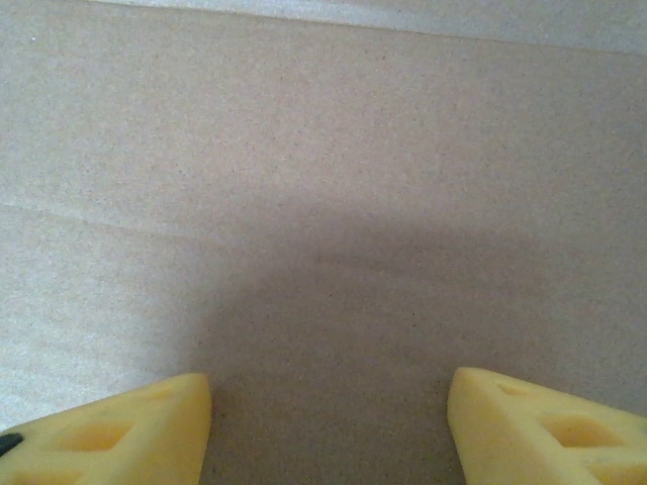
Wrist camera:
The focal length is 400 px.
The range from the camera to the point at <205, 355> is 0.100 m.
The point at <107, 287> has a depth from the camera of 0.106 m.
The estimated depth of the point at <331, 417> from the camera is 0.095 m.
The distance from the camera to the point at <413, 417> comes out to 0.093 m.
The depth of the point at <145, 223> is 0.109 m.
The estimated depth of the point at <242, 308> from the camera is 0.102 m.
